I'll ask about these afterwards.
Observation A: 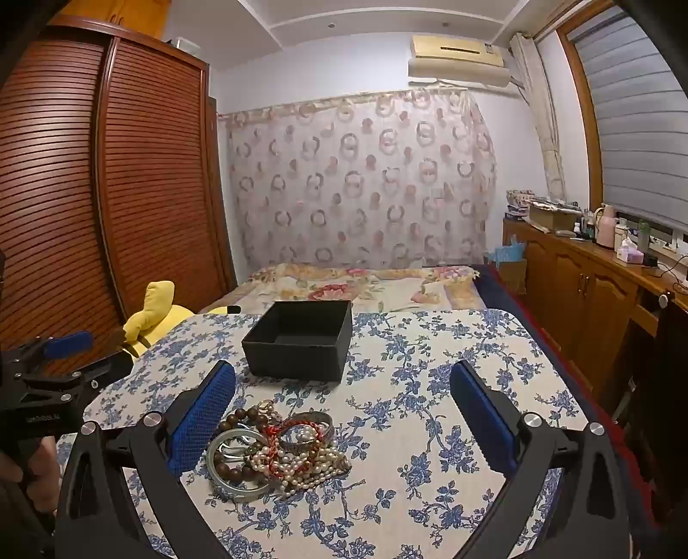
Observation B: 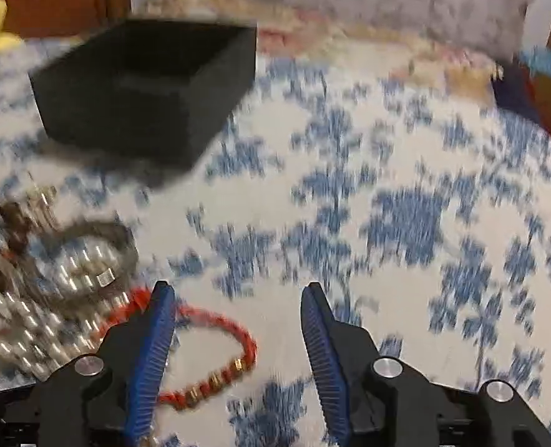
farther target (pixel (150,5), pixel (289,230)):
Pixel (150,5)
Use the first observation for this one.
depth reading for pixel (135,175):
0.74m
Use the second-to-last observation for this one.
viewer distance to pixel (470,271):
1.38m
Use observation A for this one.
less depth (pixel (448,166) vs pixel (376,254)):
Pixel (448,166)
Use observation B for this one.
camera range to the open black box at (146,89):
0.20m
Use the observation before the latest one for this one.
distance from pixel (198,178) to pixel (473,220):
2.03m
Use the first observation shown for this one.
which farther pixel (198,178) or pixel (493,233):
Pixel (493,233)
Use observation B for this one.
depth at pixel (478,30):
1.66m
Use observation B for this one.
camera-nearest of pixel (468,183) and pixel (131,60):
Pixel (468,183)
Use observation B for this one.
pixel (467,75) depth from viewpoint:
1.04m
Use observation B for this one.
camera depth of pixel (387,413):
0.07m
